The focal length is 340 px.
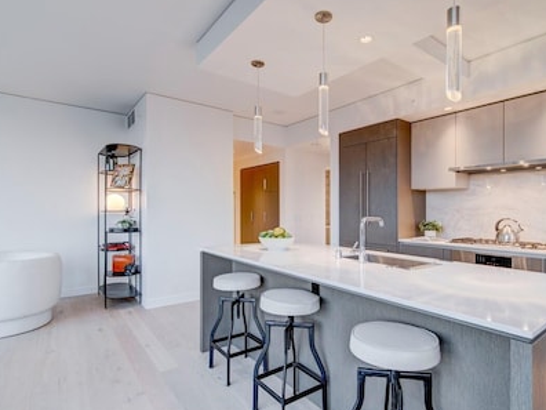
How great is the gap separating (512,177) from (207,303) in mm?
3244

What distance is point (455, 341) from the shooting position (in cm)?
138

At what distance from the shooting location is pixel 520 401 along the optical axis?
932 mm

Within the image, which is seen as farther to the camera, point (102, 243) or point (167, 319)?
point (102, 243)

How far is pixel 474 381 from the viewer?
130cm

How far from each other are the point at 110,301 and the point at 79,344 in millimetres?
1510

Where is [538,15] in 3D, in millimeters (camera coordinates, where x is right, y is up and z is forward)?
(1962, 1387, 2415)

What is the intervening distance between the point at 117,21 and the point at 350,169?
9.61ft

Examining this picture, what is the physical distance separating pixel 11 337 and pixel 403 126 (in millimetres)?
4585

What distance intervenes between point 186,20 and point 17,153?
331 centimetres

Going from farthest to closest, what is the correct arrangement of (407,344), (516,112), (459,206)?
1. (459,206)
2. (516,112)
3. (407,344)

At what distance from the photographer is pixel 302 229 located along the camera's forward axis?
6042 millimetres

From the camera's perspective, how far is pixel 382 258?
7.48 feet

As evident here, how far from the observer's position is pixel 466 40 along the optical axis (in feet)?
9.17

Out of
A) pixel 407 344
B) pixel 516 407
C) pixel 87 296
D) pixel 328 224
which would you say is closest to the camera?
pixel 516 407

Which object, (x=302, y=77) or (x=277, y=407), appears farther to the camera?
(x=302, y=77)

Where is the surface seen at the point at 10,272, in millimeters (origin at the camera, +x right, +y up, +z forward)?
(-2392, -630, 3340)

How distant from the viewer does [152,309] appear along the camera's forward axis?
426 centimetres

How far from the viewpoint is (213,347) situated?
8.75 ft

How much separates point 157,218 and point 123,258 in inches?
29.0

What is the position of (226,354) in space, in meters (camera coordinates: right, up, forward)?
(-0.32, -1.07, 2.46)

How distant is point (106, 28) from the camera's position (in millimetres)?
2973

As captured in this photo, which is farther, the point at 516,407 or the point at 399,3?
the point at 399,3
